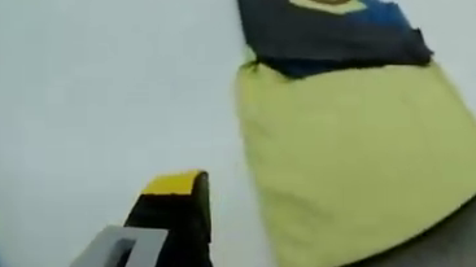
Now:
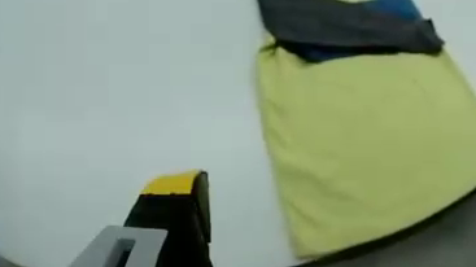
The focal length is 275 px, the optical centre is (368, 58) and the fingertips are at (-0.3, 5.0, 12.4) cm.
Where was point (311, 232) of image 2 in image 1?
[297, 252]
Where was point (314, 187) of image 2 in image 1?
[298, 207]
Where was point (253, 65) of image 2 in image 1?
[234, 82]
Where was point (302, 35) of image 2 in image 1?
[285, 50]
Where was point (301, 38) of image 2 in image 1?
[284, 53]
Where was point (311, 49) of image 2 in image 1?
[294, 65]
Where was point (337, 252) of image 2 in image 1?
out of view
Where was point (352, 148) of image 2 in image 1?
[337, 166]
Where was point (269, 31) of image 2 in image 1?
[250, 47]
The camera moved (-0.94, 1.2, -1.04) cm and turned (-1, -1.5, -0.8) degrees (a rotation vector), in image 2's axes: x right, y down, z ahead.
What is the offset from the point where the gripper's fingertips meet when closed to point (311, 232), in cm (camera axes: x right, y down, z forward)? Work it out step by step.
Same point in image 1: (297, 252)
Lens distortion: too large to triangulate
Depth ≈ 20.8 cm
Right of the camera ≈ -5.1 cm
Down from the camera ≈ 15.7 cm
Offset = (right, down, depth) - fingertips = (-5.1, 15.7, 20.8) - (-0.3, 5.0, 12.4) = (-4.8, 10.7, 8.4) cm
Between the fingers? no
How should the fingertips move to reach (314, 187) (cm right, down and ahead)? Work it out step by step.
Same point in image 1: (298, 207)
Lens distortion: too large to triangulate
Depth ≈ 24.1 cm
Right of the camera ≈ -5.2 cm
Down from the camera ≈ 12.4 cm
Offset = (right, down, depth) - fingertips = (-5.2, 12.4, 24.1) - (-0.3, 5.0, 12.4) = (-4.9, 7.4, 11.7) cm
Between the fingers? no
